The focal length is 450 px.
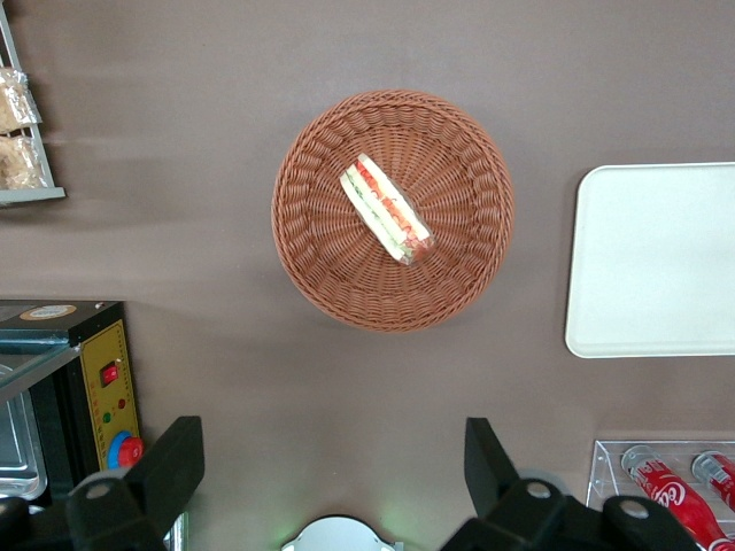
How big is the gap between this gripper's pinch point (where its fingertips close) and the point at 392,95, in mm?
430

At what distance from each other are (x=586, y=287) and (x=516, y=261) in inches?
4.15

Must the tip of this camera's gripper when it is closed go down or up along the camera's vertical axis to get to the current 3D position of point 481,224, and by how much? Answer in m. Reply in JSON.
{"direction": "up", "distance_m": 0.125}

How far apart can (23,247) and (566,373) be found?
0.79m

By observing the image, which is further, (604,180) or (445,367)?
(445,367)

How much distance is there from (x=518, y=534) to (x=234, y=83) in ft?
1.95

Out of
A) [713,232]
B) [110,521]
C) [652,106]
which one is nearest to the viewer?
[110,521]

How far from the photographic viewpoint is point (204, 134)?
0.57 meters

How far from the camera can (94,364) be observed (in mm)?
565

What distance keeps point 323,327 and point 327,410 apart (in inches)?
5.23

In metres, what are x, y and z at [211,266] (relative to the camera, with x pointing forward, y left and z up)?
(0.619, 0.221, 0.021)

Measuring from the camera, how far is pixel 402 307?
0.59 metres

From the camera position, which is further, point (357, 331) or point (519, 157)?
point (357, 331)

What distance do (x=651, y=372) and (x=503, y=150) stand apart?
39.0 cm

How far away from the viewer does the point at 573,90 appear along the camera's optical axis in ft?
1.80

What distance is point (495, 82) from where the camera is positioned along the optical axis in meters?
0.55

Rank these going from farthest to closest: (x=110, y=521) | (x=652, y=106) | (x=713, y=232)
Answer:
(x=713, y=232) > (x=652, y=106) > (x=110, y=521)

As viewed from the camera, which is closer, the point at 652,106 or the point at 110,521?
the point at 110,521

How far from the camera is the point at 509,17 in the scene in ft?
1.74

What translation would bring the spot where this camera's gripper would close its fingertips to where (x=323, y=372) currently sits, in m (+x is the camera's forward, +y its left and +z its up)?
(0.493, 0.058, -0.082)

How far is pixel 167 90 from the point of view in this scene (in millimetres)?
562

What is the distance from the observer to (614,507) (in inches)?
3.79

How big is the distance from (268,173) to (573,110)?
397mm

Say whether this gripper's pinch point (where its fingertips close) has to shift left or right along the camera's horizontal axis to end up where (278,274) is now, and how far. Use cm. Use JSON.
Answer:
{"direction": "left", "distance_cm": 11.6}

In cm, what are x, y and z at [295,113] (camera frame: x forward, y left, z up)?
(56.5, 9.5, 21.5)

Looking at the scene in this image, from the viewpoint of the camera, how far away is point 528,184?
58.0 cm

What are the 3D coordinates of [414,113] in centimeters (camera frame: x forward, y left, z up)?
(52.1, -5.1, 19.8)
